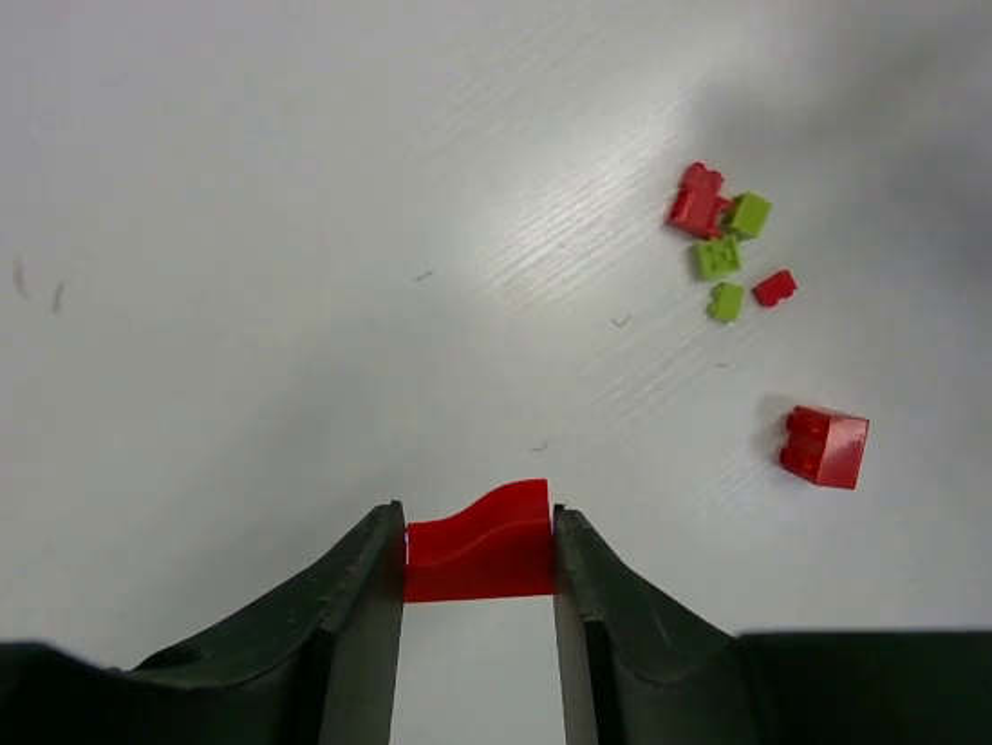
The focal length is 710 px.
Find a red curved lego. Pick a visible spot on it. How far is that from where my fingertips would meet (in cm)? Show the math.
Where the fingertips would meet: at (478, 523), depth ≈ 14.9 cm
Red curved lego: at (481, 552), depth ≈ 14.7 cm
Ahead = object depth − fingertip depth = 14.7 − 14.9 = -0.2 cm
Right of the fingertips ≈ 0.1 cm
Down from the fingertips ≈ 0.6 cm
Distance = √(ahead² + right² + down²) = √((-0.2)² + 0.1² + 0.6²) = 0.6 cm
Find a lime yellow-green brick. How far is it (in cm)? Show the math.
Pixel: (750, 208)
Edges: (741, 236), (756, 193)
Size in the image = √((756 − 741)² + (236 − 193)²) = 46 px
Physical size ≈ 1.9 cm
Depth = focal length × physical size / size in the image = 710 × 1.9 / 46 = 29.3 cm
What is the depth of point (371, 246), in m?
0.31
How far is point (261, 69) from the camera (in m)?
0.29
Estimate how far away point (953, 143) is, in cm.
31.6
